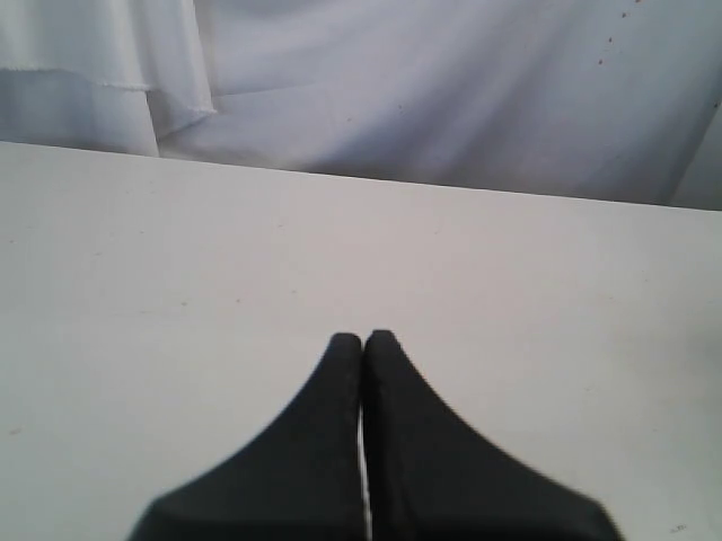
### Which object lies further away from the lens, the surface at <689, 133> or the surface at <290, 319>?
surface at <689, 133>

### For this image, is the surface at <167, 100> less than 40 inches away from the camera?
Yes

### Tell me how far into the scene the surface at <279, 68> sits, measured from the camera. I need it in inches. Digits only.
31.3

